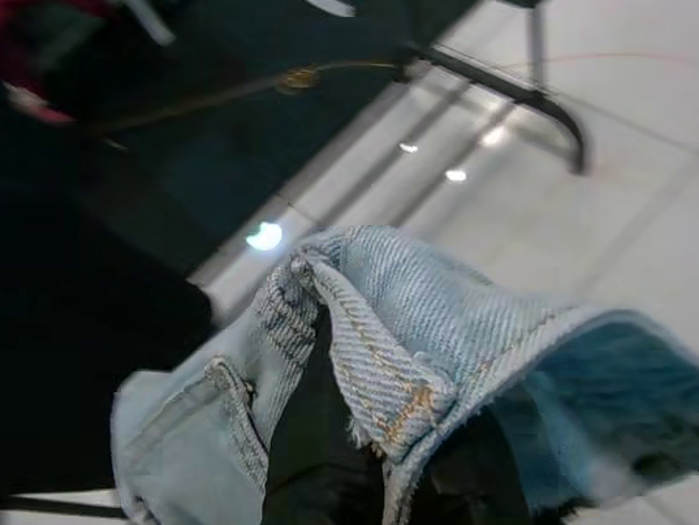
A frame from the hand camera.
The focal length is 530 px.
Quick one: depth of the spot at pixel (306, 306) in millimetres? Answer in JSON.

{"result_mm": 105}

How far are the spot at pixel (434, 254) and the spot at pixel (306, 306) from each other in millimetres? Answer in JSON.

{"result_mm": 29}

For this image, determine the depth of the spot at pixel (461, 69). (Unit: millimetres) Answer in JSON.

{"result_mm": 1005}

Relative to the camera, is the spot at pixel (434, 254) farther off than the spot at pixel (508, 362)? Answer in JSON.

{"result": true}

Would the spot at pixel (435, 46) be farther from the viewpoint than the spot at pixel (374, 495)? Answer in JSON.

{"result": true}

